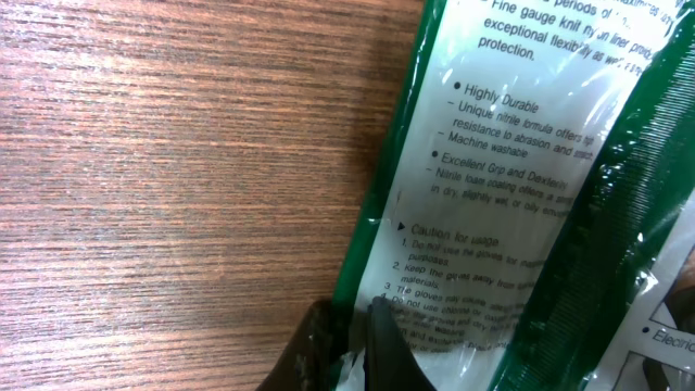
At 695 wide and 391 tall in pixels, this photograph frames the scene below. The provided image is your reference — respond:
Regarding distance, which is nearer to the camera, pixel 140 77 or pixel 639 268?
pixel 140 77

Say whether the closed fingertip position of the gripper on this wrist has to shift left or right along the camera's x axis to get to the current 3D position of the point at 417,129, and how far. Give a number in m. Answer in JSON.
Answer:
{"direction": "right", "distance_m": 0.018}

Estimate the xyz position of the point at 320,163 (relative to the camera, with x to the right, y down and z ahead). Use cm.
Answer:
(-0.7, -0.8, 8.5)

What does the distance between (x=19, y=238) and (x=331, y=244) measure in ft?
0.228

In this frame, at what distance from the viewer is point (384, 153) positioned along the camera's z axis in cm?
8.9

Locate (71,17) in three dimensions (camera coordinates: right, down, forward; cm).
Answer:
(-5.3, -3.4, 6.7)

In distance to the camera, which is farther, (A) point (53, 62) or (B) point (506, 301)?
(B) point (506, 301)

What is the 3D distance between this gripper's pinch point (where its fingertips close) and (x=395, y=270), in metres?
0.019

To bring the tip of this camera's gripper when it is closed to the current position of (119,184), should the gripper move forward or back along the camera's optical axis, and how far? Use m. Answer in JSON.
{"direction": "back", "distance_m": 0.018}

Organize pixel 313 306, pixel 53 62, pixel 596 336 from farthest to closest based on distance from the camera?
pixel 596 336 → pixel 313 306 → pixel 53 62

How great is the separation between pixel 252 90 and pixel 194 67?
12mm

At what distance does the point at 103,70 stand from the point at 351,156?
55 millimetres

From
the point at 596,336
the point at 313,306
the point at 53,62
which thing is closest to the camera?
the point at 53,62

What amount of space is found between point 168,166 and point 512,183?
8.6 cm

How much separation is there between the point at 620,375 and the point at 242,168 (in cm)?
13.5

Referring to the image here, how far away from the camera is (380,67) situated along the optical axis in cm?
8.2

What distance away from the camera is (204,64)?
0.074m

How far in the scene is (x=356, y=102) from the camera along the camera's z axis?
8.3 cm

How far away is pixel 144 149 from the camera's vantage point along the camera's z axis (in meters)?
0.077

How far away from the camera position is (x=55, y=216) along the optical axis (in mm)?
76

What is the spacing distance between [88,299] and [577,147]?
0.131 meters

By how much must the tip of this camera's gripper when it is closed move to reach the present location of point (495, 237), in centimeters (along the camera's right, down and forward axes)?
(4.2, -2.2, 0.3)

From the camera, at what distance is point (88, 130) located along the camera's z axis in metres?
0.073

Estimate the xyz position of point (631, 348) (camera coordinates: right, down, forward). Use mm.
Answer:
(92, 49, 113)

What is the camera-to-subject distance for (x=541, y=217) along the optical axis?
3.89 inches

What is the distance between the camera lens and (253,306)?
9.3cm

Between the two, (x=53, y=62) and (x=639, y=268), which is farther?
(x=639, y=268)
